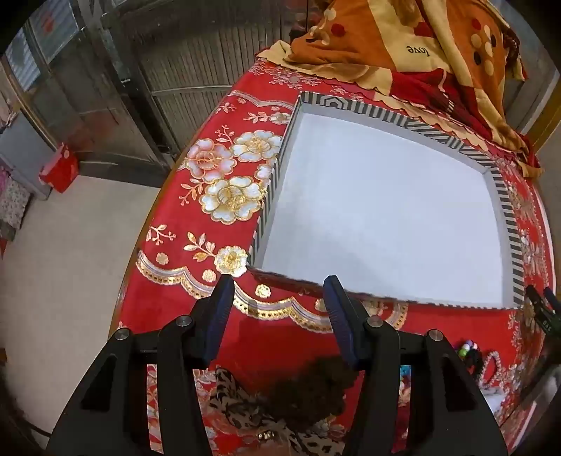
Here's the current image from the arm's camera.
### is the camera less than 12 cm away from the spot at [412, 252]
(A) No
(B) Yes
A

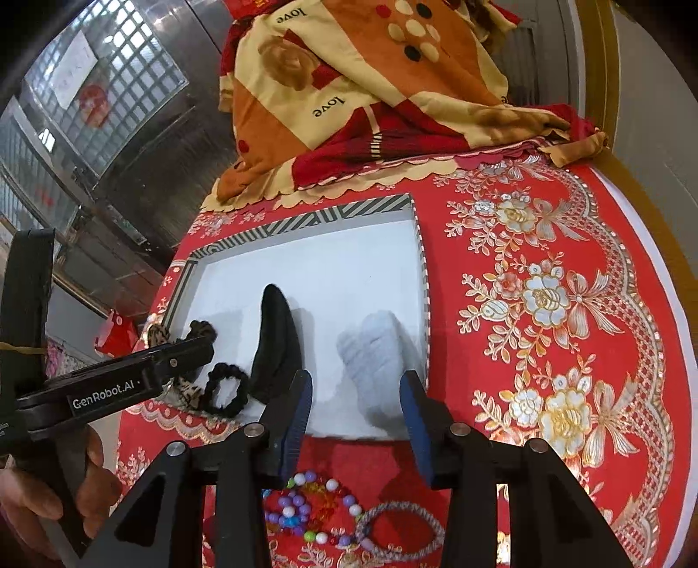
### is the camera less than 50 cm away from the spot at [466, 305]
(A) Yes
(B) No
A

